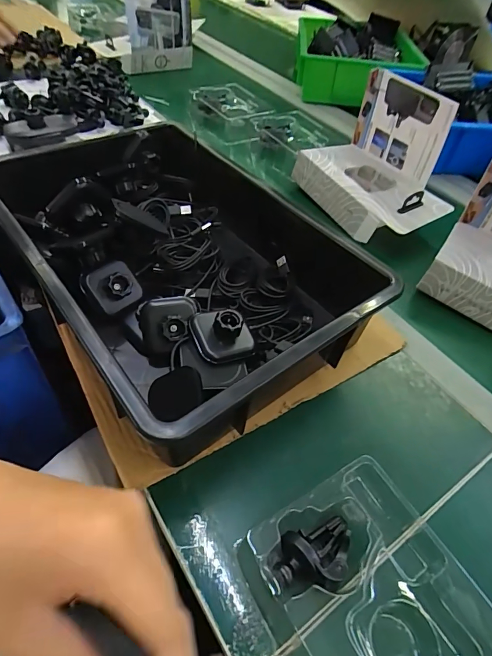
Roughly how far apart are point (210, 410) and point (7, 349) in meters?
0.34

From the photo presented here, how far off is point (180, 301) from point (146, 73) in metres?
0.83

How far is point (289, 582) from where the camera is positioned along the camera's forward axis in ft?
0.86

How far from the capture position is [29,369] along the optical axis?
50.3 cm

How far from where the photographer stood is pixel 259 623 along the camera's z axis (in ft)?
0.87

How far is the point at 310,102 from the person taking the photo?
0.91 meters

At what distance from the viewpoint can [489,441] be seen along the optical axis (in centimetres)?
37.6

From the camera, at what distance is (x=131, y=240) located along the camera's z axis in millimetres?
428

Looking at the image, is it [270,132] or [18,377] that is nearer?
[18,377]

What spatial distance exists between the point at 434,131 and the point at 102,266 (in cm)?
49.8

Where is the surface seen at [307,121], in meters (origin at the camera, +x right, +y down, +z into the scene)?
(0.117, -0.392, 0.742)

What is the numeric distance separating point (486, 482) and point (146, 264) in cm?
40.1

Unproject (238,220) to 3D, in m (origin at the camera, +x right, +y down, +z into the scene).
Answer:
(-0.010, -0.149, 0.545)

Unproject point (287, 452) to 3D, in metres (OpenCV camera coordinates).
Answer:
(0.037, 0.113, 0.356)

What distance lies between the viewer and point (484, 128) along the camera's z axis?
655mm

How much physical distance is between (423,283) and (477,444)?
0.21 m

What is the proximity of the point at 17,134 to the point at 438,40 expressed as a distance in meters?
1.06

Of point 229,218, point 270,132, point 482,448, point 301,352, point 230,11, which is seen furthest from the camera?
point 230,11

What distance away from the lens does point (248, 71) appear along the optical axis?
1009mm

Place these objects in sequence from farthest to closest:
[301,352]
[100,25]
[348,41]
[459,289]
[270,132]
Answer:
[100,25] → [348,41] → [270,132] → [459,289] → [301,352]

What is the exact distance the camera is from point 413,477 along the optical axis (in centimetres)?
34.7

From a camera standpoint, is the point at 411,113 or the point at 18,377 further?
the point at 411,113
